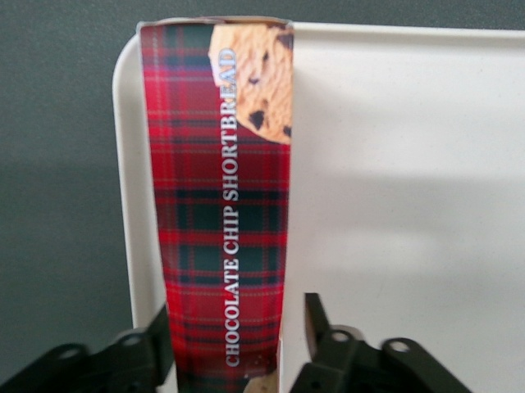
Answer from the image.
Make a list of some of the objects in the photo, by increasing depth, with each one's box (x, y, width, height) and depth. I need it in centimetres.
1. red tartan shortbread box: [139, 17, 155, 376], 8.6 cm
2. white plastic tray: [113, 23, 412, 370], 18.3 cm

